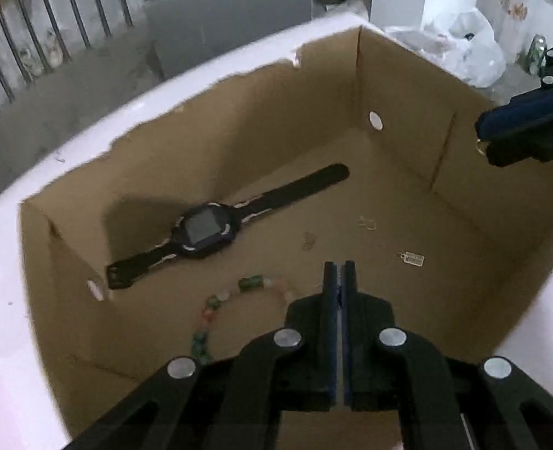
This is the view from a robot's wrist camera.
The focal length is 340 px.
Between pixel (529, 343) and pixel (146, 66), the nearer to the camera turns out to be pixel (529, 343).
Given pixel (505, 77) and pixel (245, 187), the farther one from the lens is pixel (505, 77).
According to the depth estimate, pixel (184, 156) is 9 in from the camera.
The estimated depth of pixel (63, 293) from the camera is 7 in.
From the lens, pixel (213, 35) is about 38 in away.
